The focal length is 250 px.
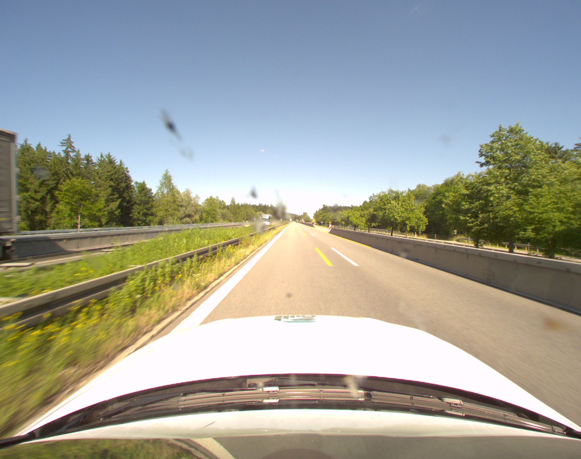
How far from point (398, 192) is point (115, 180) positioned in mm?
63396

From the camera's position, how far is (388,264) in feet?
29.4

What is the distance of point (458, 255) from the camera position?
7.13m

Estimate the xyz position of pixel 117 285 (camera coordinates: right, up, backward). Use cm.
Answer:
(-257, -82, -383)

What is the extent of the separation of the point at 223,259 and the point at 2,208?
6.21 metres

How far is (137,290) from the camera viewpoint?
12.8ft

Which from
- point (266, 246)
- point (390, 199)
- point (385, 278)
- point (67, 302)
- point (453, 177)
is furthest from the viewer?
point (453, 177)

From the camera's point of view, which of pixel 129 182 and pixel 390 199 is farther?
pixel 129 182

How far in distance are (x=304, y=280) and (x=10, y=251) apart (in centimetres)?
860

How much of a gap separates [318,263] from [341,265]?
998 mm

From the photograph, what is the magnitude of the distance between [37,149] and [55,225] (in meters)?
2.49

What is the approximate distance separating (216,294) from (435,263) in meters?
6.94

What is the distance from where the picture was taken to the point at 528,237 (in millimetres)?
12398

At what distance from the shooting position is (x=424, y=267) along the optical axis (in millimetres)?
8263

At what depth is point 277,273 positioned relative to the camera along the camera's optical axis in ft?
25.0

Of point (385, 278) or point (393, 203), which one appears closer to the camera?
point (385, 278)

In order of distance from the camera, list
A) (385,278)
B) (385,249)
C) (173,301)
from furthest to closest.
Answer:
(385,249), (385,278), (173,301)

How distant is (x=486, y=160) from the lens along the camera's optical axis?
49.5 feet

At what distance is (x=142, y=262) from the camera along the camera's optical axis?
14.9ft

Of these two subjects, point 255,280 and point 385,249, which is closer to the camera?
point 255,280

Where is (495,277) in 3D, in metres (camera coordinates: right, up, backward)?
(4.67, -1.08, -5.82)

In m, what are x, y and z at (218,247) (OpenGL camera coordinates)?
(-2.35, -0.56, -8.32)

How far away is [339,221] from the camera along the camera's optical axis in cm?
6094
